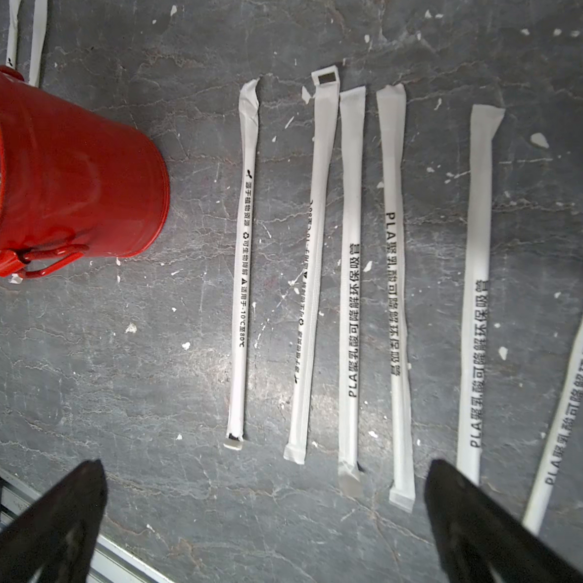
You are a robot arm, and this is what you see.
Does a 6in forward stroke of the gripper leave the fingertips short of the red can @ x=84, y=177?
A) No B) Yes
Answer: A
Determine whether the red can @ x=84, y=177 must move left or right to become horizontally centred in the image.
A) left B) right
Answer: B
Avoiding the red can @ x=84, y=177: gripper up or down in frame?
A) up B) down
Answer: B
